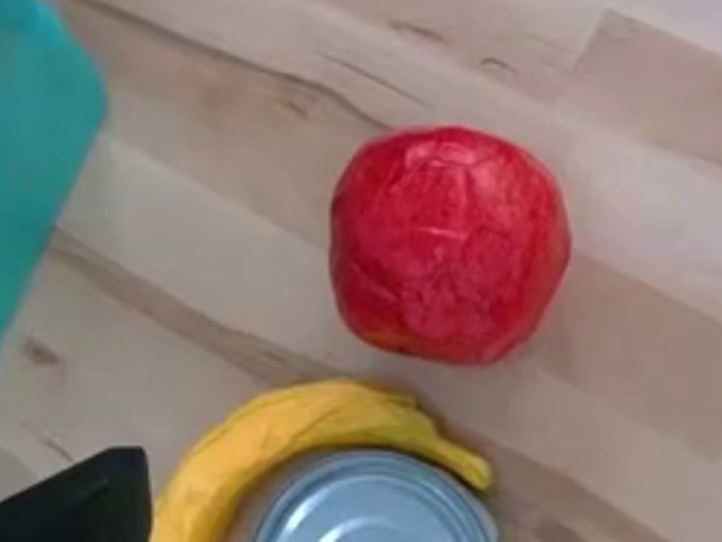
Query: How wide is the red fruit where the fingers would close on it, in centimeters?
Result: about 7.2 cm
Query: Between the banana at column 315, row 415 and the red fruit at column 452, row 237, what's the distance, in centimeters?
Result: about 8.5 cm
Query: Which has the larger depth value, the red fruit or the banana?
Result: the banana
